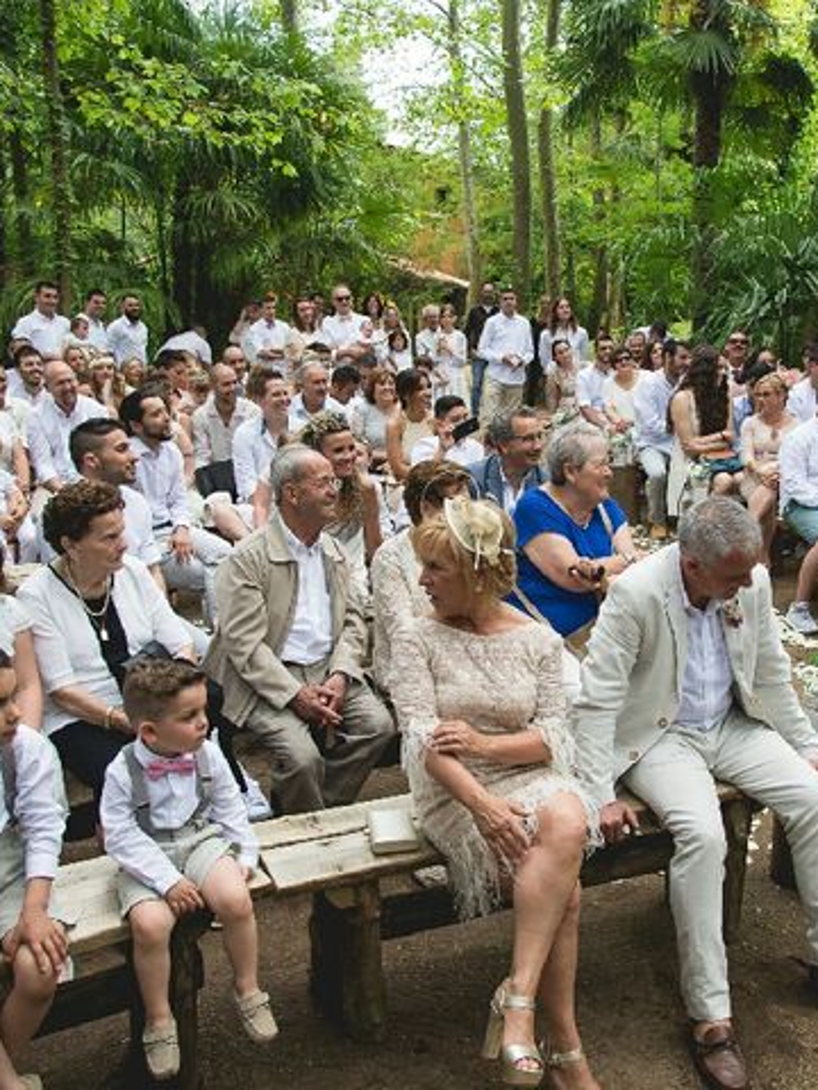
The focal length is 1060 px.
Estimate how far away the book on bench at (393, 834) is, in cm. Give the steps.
Edges: (366, 832), (417, 832)
Physical size ≈ 15.2 cm
Apparent size = 417 - 366 = 51 px
Depth = focal length · physical size / apparent size = 1060 · 15.2 / 51 = 315.9 cm
